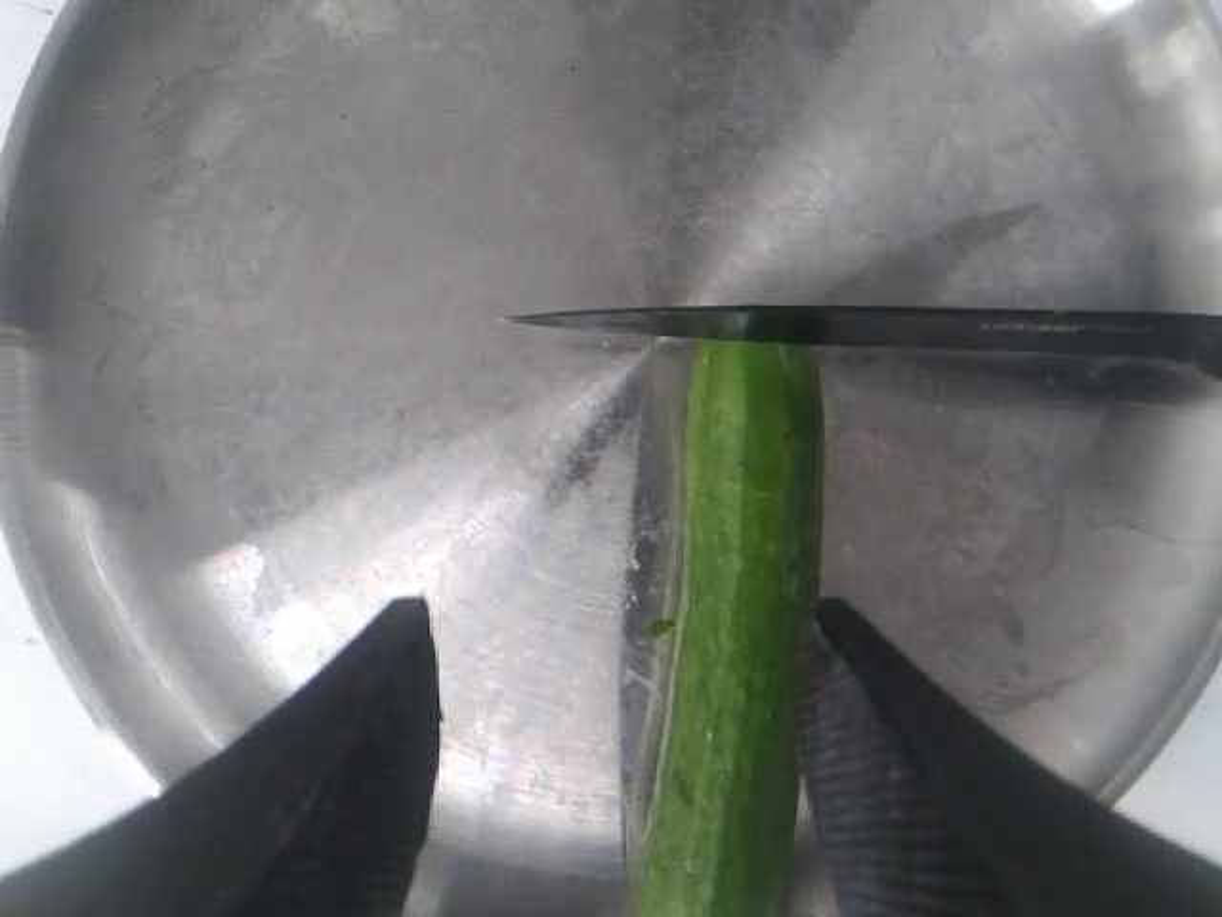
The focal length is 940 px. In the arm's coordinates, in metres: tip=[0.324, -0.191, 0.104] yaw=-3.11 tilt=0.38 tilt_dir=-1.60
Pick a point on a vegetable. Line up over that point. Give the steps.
Vegetable: at (736, 633)
Going straight down, the gripper lands at: (605, 572)
Error right in the picture ≈ 0.021 m
Error up in the picture ≈ -0.004 m
Picture right, in the arm's axes = (cos(yaw), sin(yaw)) = (cos(-3.11), sin(-3.11)) = (-1.000, -0.032)
Picture up, in the arm's axes = (-sin(yaw), cos(yaw)) = (0.032, -1.000)
Move = error right × picture right + error up × picture up = 0.021 × (-1.000, -0.032) + (-0.004) × (0.032, -1.000) = (-0.021, 0.003) m
New position = tip + move = (0.324, -0.191) + (-0.021, 0.003) = (0.303, -0.188) m
Length of the move = √((-0.021)² + 0.003²) = 0.021 m
Lined up before the move (within 0.02 m)? 0.021 ≥ 0.02, so no
